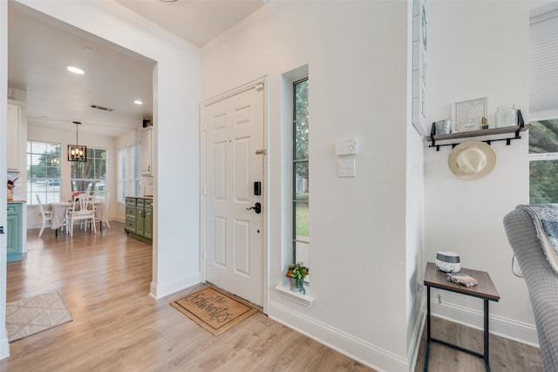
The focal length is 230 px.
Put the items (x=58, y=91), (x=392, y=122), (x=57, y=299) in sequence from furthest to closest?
1. (x=58, y=91)
2. (x=57, y=299)
3. (x=392, y=122)

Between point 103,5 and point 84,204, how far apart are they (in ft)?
17.0

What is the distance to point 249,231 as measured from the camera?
2324 mm

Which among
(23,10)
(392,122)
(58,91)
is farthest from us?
(58,91)

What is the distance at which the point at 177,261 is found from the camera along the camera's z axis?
8.53 feet

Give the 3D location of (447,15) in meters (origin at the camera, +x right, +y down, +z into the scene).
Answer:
(1.51, -1.53, 2.05)

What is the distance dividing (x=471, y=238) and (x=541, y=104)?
138 centimetres

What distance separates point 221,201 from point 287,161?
0.98 metres

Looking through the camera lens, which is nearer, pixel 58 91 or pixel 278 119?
pixel 278 119

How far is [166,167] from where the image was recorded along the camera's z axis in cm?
252

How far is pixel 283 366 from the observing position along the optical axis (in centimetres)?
154

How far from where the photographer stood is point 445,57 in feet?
6.77

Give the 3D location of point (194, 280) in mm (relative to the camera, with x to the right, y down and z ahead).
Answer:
(-1008, 1138, 2746)

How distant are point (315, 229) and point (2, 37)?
2.63m

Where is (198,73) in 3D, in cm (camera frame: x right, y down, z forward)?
(-99, -138, 281)

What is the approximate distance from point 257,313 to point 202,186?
1.53m

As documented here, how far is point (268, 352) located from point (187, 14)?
10.0ft

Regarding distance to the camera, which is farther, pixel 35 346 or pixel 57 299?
pixel 57 299

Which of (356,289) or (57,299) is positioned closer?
(356,289)

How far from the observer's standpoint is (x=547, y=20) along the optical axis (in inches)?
70.1

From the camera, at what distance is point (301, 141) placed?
2100 millimetres

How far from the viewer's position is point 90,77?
354cm

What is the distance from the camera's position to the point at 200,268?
9.19ft
